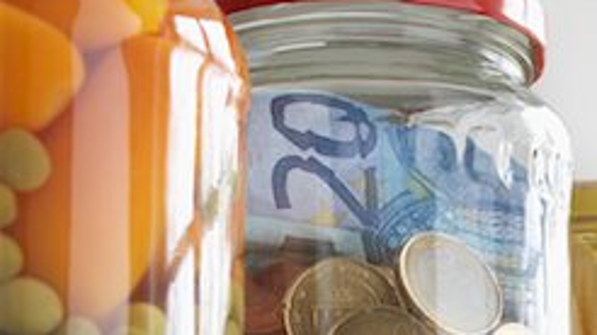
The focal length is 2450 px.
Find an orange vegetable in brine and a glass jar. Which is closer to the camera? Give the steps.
Orange vegetable in brine: pixel (105, 183), depth ≈ 45.4 cm
Glass jar: pixel (404, 285), depth ≈ 52.8 cm
Depths: 45.4 < 52.8
Closer: orange vegetable in brine
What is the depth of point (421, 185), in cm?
53.8
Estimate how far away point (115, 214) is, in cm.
45.4
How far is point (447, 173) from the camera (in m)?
0.541
